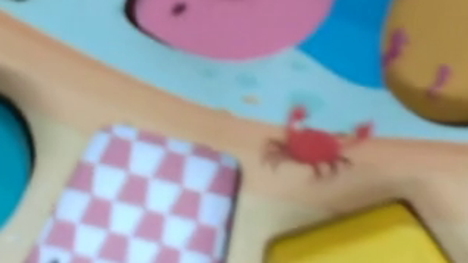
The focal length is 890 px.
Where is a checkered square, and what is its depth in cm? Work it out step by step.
Pixel: (130, 250)
Edge pixels: (55, 206), (226, 250)
Size in pixels = √((226 − 55)² + (250 − 206)²) = 177 px
Physical size ≈ 2.9 cm
Depth = focal length × physical size ÷ size in pixels = 890 × 2.9 ÷ 177 = 14.6 cm
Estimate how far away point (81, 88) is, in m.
0.134
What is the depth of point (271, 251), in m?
0.146
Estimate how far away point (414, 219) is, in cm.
14.3
